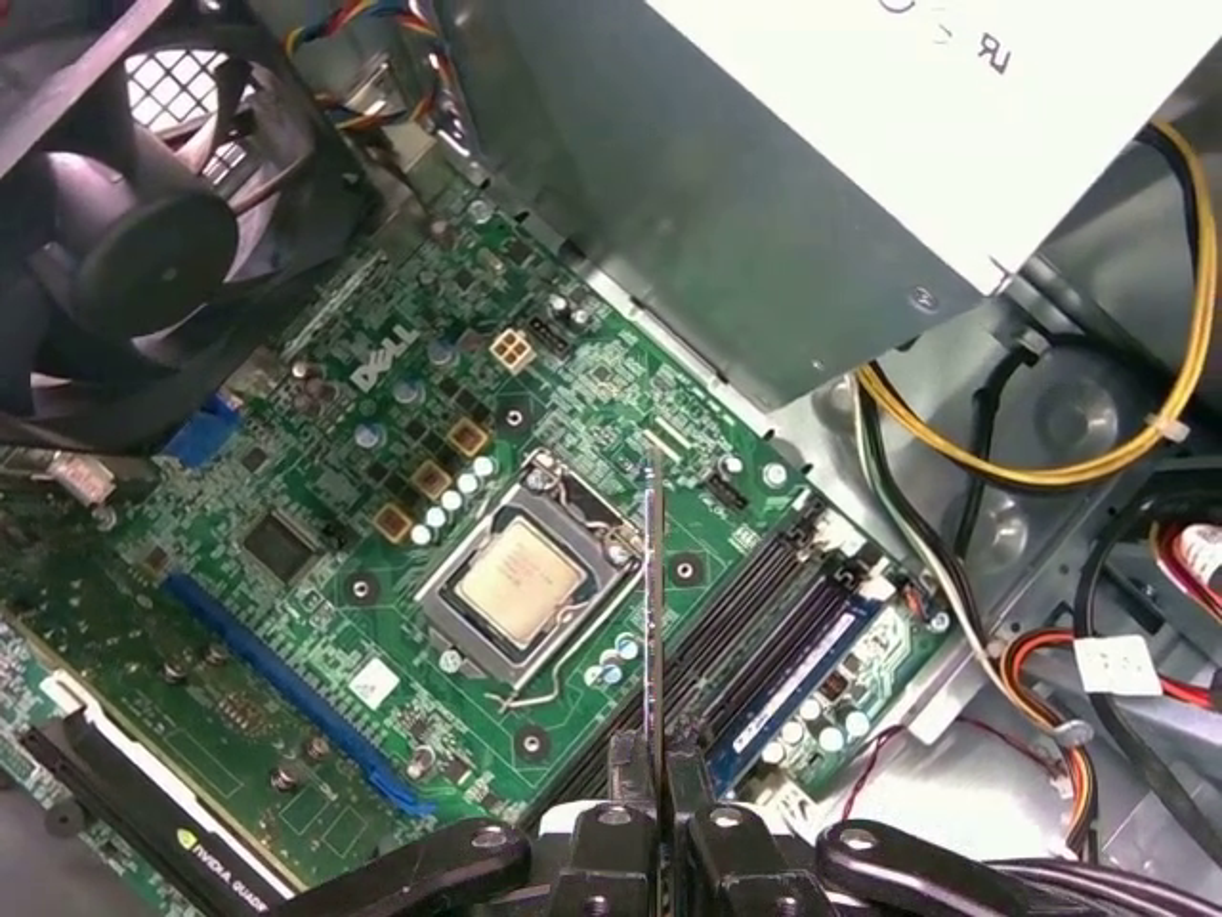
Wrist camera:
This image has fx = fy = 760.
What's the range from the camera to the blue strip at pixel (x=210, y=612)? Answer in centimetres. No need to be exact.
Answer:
The image puts the blue strip at pixel (x=210, y=612) at a depth of 24 centimetres.
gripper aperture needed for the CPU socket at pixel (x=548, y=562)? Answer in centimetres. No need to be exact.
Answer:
The estimated width of the CPU socket at pixel (x=548, y=562) is 7 centimetres.
